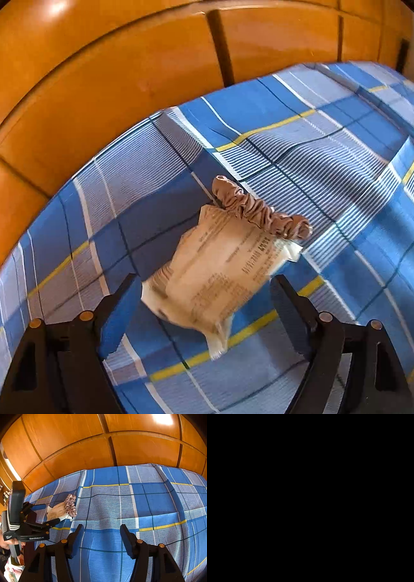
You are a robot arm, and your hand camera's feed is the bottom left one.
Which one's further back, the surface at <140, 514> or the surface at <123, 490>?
the surface at <123, 490>
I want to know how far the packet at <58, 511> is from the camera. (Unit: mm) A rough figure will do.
about 215 mm
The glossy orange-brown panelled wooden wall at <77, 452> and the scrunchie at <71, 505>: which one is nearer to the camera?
the scrunchie
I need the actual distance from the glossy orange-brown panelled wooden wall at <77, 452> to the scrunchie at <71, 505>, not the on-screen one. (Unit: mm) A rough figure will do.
about 250 mm
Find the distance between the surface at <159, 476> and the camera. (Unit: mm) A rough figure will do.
about 227 mm
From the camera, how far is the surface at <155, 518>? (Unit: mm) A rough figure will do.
about 157 mm
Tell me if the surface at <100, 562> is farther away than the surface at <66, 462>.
nope
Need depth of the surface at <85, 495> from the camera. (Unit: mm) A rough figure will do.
about 256 mm
